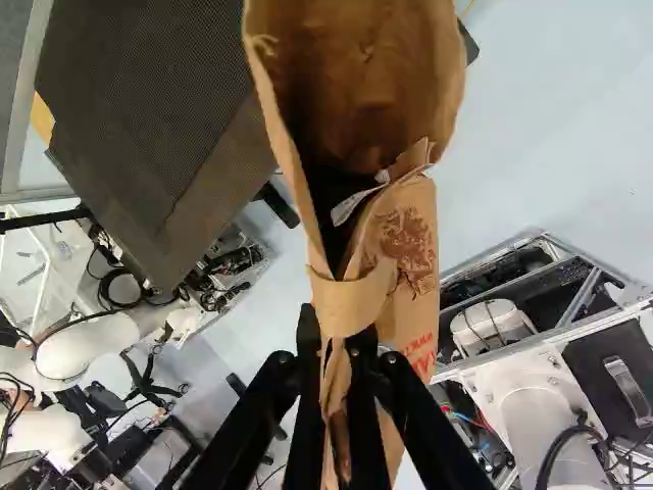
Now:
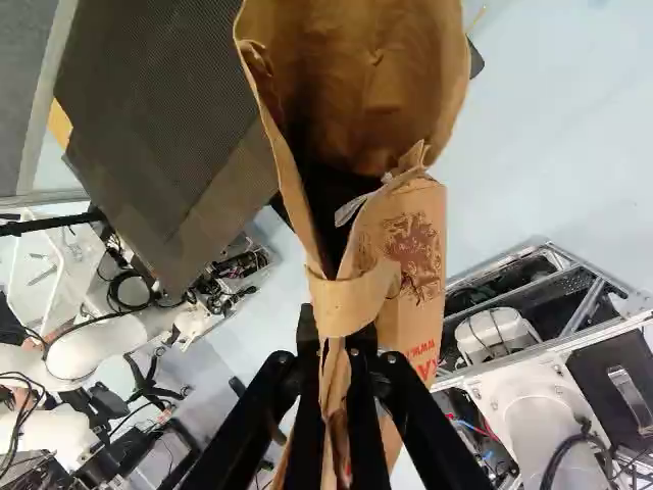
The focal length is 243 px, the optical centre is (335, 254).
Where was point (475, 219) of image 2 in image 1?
[471, 212]
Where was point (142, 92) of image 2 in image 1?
[124, 82]
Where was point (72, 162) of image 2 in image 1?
[56, 157]
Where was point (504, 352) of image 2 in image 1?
[500, 344]
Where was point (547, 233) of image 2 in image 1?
[543, 223]
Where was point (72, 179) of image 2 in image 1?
[57, 175]
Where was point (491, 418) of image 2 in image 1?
[486, 410]
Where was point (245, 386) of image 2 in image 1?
[244, 384]
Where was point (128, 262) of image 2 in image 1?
[118, 260]
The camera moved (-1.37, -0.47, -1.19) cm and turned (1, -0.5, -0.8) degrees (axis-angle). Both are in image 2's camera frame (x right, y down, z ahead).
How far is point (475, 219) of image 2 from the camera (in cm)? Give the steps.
Match in image 1: (471, 212)
Lens distortion: small
Without the rotation = (471, 212) rotated by (-1, 0.5, 0.8) degrees = (474, 218)
Parallax in x = 474 - 475 = -1 px, too small to triangulate
Depth ≈ 94.6 cm
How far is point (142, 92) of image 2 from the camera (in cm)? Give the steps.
Match in image 1: (124, 82)
Lens distortion: too large to triangulate
Depth ≈ 50.8 cm
